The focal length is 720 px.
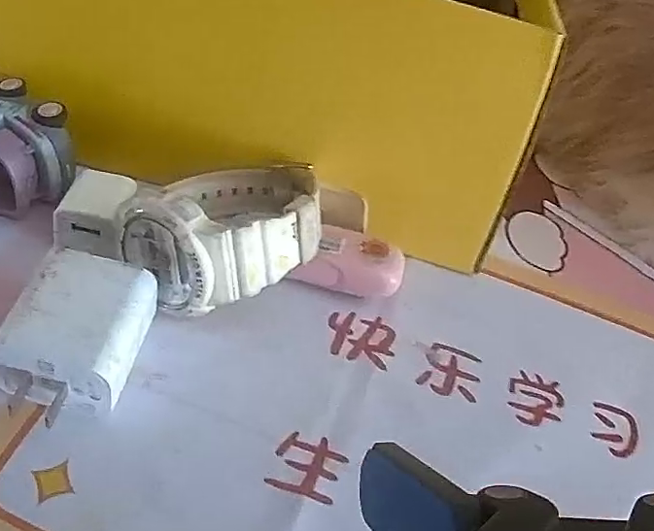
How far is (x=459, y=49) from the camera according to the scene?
0.835ft

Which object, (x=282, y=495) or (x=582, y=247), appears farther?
(x=582, y=247)

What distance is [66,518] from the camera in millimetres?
199

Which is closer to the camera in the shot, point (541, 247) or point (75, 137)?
point (75, 137)

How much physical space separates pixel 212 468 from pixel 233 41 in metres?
0.158

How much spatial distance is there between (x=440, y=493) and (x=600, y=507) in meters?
0.168

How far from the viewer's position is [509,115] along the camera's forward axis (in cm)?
26.7

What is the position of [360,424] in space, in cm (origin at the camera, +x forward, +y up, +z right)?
(25.1, -5.5, 1.3)

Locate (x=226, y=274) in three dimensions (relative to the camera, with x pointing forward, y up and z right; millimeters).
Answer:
(246, -3, -34)

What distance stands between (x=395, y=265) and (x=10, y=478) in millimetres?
163

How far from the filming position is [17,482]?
0.667 ft

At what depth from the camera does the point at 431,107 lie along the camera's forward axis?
272 millimetres

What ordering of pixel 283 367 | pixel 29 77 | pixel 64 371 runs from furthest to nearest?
1. pixel 29 77
2. pixel 283 367
3. pixel 64 371

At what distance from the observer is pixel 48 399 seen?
224mm

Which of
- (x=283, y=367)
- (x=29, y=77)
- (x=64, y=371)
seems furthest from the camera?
(x=29, y=77)

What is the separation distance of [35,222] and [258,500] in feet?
0.510

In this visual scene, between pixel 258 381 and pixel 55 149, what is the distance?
126 millimetres

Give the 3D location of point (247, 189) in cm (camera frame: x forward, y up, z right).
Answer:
(31.0, 3.3, -3.4)

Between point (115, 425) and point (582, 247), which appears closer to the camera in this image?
point (115, 425)

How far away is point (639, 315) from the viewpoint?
32.9cm

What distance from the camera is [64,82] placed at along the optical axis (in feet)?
0.968

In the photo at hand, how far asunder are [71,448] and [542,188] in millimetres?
284

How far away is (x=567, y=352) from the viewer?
0.300m
